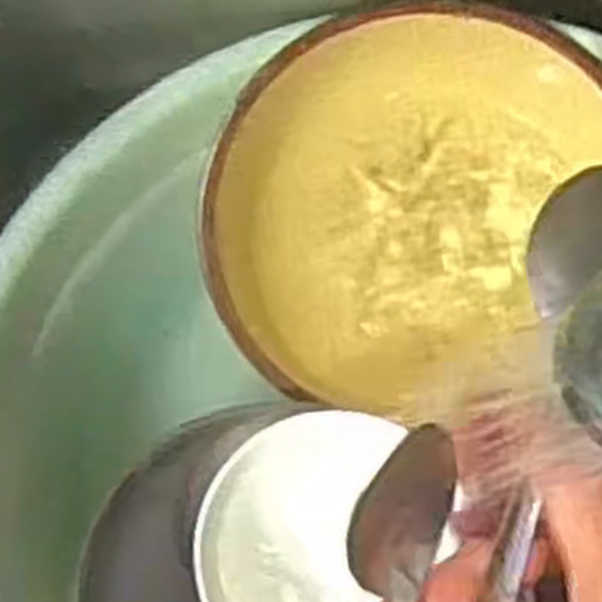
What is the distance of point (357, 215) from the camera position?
541mm

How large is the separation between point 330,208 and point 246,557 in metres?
0.156

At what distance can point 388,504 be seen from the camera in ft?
1.019

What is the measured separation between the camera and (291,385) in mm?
521

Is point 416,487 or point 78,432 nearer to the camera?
point 416,487

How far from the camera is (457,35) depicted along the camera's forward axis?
1.714ft

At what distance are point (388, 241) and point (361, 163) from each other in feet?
0.122

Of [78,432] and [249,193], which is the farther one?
[78,432]

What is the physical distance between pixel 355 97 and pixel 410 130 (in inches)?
1.13

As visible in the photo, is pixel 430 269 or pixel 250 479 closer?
pixel 250 479

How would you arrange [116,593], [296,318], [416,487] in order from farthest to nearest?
[296,318], [116,593], [416,487]

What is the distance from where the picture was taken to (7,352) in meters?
0.503

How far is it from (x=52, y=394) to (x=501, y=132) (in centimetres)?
23.4

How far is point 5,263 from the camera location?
19.23 inches

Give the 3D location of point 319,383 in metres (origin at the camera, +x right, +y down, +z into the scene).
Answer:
(0.008, 0.035, 0.522)

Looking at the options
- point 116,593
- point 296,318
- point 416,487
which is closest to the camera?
point 416,487

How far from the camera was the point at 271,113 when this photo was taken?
0.519 m

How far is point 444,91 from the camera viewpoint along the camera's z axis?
1.738ft

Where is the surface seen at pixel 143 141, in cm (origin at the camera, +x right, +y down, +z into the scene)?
(-6.9, -7.0, 52.3)

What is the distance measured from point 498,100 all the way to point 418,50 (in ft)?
0.134

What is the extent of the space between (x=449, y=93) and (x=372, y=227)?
6.8 centimetres

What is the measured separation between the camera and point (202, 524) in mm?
478

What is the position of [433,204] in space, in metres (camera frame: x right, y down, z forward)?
(0.059, -0.044, 0.546)
